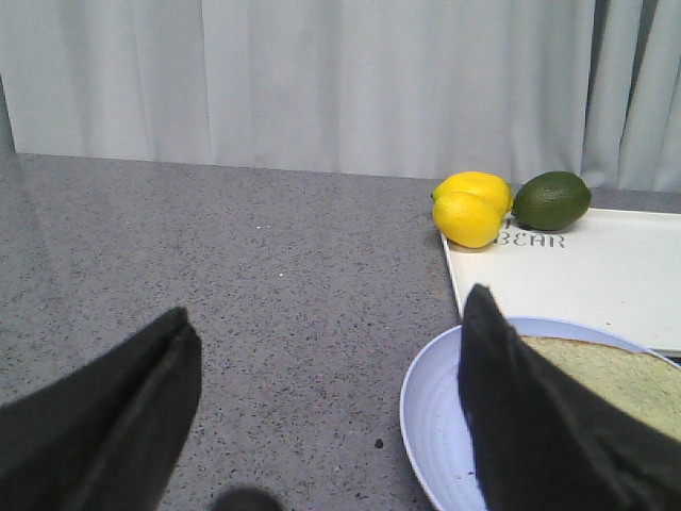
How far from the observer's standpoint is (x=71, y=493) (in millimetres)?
68

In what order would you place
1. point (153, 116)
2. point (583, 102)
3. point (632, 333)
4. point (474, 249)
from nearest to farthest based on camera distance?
1. point (632, 333)
2. point (474, 249)
3. point (583, 102)
4. point (153, 116)

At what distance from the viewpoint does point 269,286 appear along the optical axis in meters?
0.500

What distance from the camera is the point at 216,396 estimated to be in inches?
14.85

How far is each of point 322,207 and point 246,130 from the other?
0.175 metres

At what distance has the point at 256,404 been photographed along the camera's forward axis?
14.68 inches

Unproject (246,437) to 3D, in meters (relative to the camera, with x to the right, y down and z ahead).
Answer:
(-0.063, 0.136, 0.348)

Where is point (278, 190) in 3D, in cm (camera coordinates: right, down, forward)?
(-8.5, -5.6, 70.1)

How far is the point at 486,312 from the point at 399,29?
63.1 centimetres

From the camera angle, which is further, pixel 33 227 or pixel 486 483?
pixel 33 227

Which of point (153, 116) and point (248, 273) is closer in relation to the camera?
point (248, 273)

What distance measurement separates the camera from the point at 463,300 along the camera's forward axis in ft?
1.619

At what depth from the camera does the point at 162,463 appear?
0.092 metres

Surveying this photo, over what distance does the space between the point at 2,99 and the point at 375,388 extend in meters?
0.678

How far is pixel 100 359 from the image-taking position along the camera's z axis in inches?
3.32

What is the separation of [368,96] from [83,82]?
390 mm

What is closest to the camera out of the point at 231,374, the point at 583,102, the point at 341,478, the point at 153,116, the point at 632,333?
the point at 341,478

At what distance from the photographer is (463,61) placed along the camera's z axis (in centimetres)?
68.3

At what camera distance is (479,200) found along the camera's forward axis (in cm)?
55.5

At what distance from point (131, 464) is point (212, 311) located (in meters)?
0.393

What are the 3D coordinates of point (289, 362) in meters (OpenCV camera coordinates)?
(-0.040, 0.102, 0.410)

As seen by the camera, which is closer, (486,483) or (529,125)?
(486,483)

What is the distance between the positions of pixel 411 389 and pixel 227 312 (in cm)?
18.7
